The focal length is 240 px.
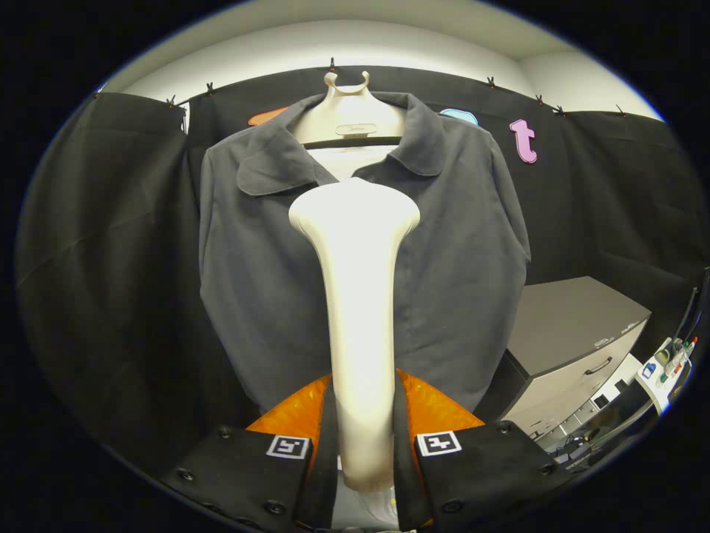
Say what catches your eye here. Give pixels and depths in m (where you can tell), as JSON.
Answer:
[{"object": "grey cabinet", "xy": [573, 333]}, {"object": "dark grey shirt", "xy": [455, 259], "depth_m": 0.299}, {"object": "garment steamer", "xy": [359, 296], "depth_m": 0.117}, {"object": "pale hanger", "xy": [349, 118]}]

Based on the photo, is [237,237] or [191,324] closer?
[237,237]

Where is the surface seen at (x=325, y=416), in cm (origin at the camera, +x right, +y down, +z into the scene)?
(-1.4, 7.5, 8.6)

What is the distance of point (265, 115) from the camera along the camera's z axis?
74.1 cm

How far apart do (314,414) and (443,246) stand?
267 millimetres

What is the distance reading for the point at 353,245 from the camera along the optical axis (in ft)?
0.40

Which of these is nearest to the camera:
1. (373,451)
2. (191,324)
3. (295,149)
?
(373,451)

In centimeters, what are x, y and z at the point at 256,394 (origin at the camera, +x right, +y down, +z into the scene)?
(-16.1, 23.1, 31.3)

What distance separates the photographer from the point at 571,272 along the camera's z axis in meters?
1.09

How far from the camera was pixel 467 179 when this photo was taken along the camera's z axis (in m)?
0.28

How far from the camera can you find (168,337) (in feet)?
2.28

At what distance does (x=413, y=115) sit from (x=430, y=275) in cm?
24.3

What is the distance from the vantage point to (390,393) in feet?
0.35

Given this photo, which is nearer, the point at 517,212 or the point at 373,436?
the point at 373,436

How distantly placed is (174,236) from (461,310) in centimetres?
102.6

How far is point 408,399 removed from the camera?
99 millimetres

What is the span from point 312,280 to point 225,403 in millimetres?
1111

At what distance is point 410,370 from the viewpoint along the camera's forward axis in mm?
328
